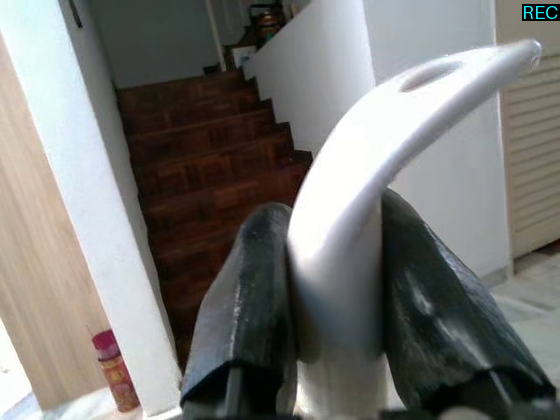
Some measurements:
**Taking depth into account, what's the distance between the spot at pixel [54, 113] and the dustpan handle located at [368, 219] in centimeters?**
101.1 cm

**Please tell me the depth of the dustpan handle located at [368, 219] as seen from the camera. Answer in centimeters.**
6.0 cm

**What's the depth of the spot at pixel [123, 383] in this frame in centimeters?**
123.5 cm

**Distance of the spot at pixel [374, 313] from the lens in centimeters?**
6.7 cm

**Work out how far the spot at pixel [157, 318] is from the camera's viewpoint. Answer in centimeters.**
100.0 cm

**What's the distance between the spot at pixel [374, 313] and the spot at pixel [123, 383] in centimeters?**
142.9 cm

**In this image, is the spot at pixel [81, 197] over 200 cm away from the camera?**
no

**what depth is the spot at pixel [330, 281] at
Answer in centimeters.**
6.3 cm

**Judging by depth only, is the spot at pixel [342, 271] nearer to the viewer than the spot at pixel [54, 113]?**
yes

